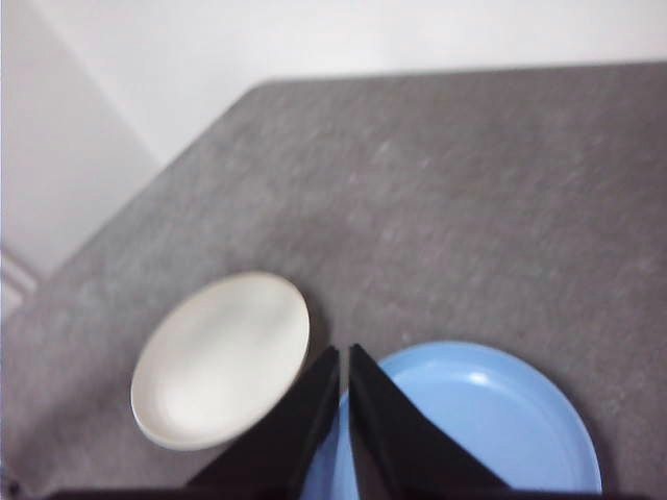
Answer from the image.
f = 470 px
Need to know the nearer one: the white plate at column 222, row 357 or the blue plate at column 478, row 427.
the blue plate

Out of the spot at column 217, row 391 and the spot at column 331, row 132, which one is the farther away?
the spot at column 331, row 132

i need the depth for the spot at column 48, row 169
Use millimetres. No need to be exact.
1266 mm

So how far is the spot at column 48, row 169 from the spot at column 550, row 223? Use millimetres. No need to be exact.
1284 mm

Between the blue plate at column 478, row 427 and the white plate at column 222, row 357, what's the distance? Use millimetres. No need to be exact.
277 mm

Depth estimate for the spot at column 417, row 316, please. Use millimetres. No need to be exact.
461 mm

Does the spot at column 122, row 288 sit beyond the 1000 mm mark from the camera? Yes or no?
no

